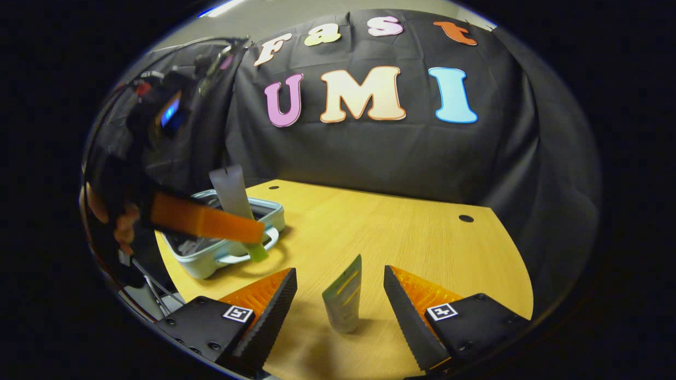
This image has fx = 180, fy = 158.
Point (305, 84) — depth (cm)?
~66.4 cm.
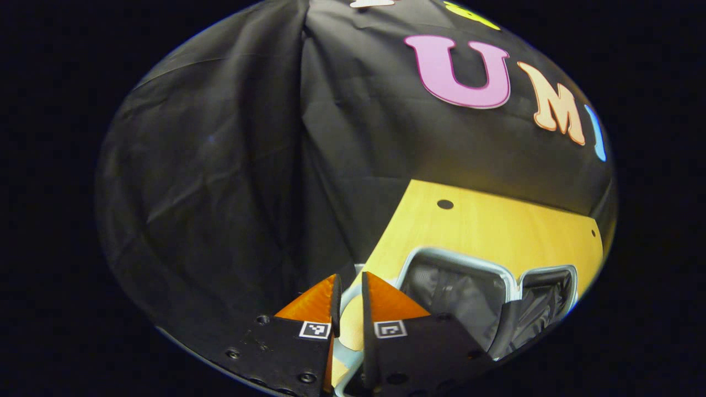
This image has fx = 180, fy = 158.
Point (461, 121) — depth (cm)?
~40.4 cm.
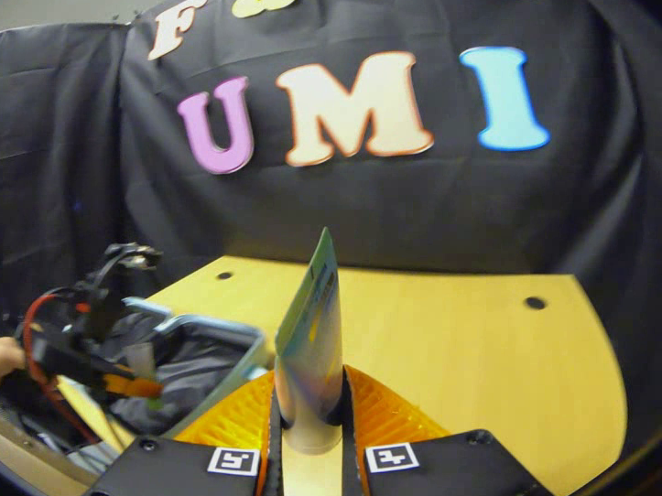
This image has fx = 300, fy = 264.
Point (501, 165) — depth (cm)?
~57.9 cm.
